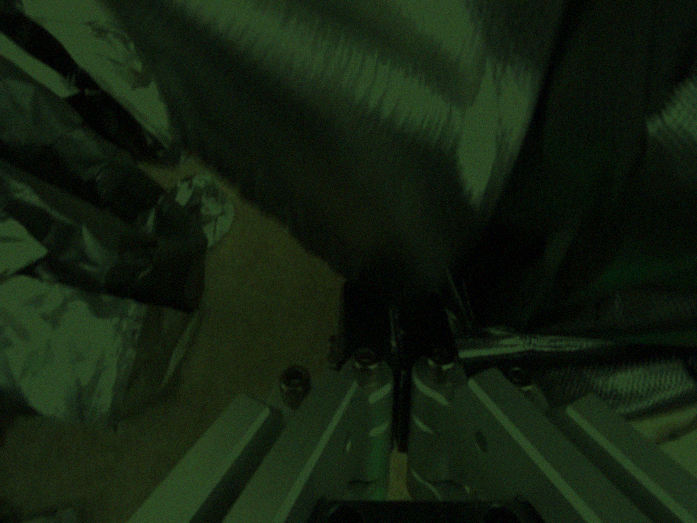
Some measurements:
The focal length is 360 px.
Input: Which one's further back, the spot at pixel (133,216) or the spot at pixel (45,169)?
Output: spot at pixel (133,216)
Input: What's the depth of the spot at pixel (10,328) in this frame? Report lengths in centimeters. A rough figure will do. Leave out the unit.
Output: 23
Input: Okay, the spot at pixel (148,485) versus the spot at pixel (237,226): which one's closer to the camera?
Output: spot at pixel (148,485)
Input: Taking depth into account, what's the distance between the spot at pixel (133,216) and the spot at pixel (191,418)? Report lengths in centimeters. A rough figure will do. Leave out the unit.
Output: 14
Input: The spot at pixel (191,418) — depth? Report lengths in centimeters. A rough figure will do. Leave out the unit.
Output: 30
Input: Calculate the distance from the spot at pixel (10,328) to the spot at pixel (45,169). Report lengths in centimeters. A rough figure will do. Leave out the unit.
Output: 10
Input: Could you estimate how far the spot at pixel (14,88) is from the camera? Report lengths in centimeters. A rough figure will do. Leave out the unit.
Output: 27
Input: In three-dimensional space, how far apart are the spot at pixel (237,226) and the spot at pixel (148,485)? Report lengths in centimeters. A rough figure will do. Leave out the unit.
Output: 19
